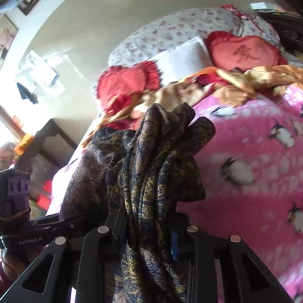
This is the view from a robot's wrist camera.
Of the spot at pixel x=141, y=47 and the white pillow near x=179, y=58, the one in front from the camera's view is the white pillow near x=179, y=58.
Seen from the camera, the spot at pixel x=108, y=72 lies at a depth of 0.780m.
As the crow flies, the spot at pixel x=108, y=72 to the white pillow near x=179, y=58 is 0.456m.
